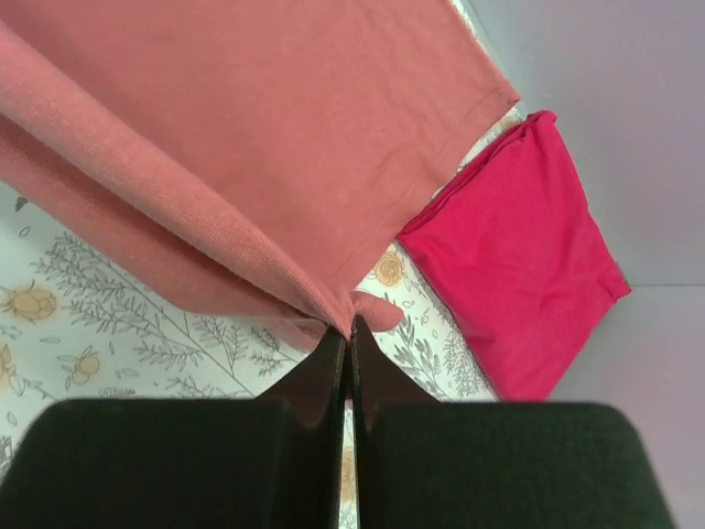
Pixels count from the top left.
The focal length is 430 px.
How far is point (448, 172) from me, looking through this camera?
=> 37.6 cm.
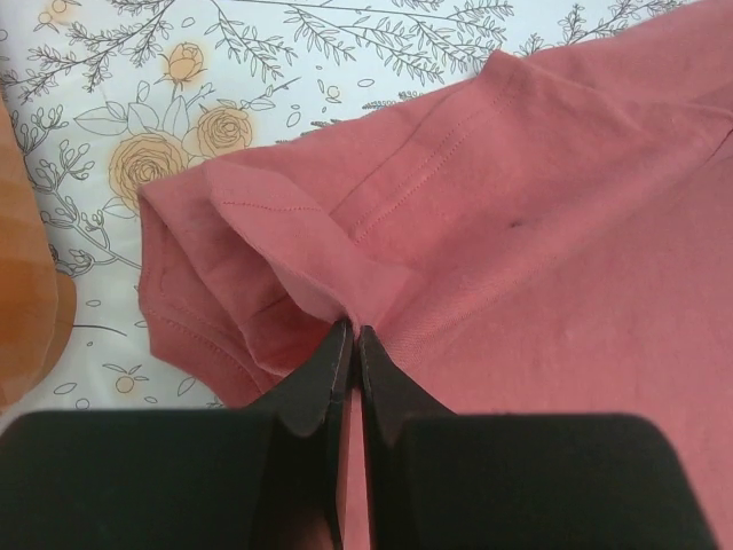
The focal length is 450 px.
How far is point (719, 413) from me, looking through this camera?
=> 21.5 cm.
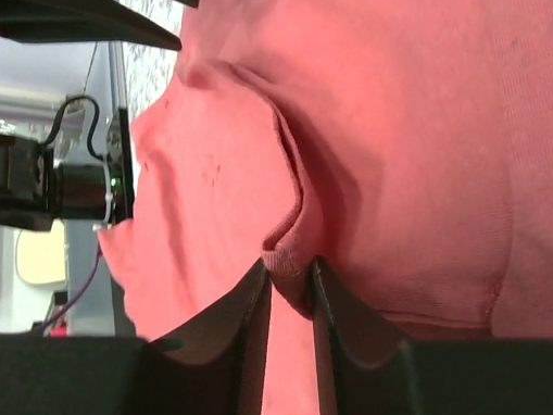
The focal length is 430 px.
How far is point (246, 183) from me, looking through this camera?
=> 22.9 cm.
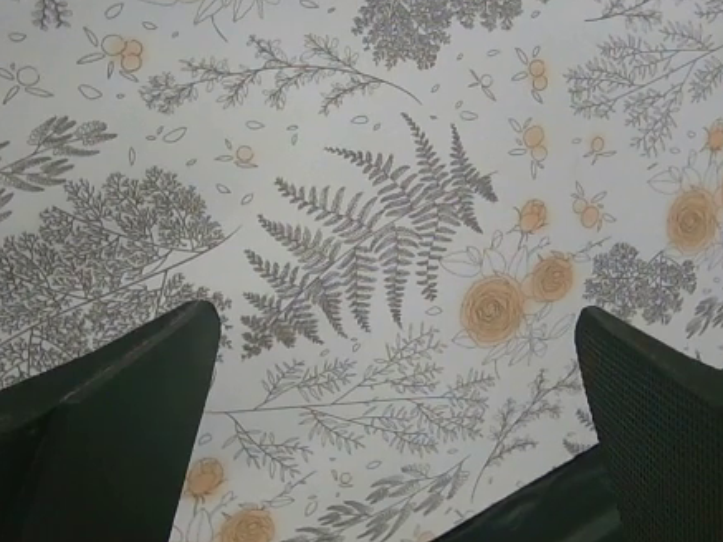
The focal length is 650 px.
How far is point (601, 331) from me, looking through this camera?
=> 12.7 cm.
